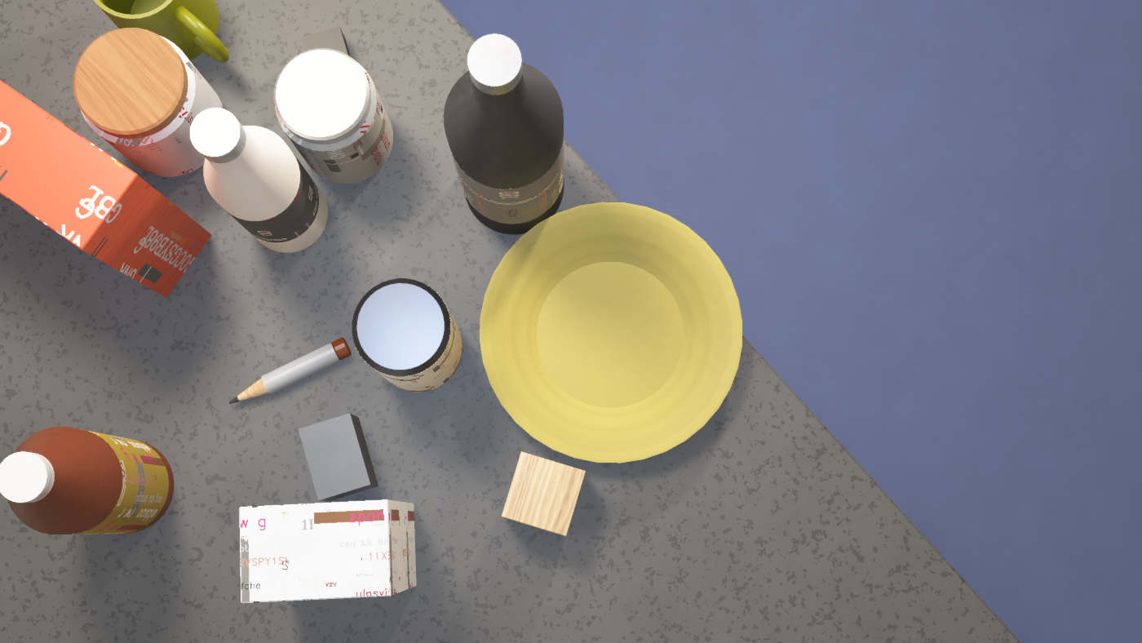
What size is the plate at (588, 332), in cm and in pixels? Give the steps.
Real span ≈ 19.2 cm
Endpoints: (480, 332), (741, 332)
Apparent span = 741 - 480 = 261 px
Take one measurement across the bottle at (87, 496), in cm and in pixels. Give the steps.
Real span ≈ 6.6 cm
Endpoints: (87, 431), (87, 534)
Apparent span = 534 - 431 = 103 px
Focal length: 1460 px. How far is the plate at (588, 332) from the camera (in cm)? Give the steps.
Depth = focal length × real span / apparent span = 1460 × 19.2 / 261 = 107.4 cm
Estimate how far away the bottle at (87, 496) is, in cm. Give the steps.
Depth = focal length × real span / apparent span = 1460 × 6.6 / 103 = 93.6 cm
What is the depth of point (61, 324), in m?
1.09
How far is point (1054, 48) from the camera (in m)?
1.91
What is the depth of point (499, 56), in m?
0.81
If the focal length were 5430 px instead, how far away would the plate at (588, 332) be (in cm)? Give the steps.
Depth = focal length × real span / apparent span = 5430 × 19.2 / 261 = 399.4 cm
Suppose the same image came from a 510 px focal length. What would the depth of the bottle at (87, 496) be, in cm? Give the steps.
Depth = focal length × real span / apparent span = 510 × 6.6 / 103 = 32.7 cm
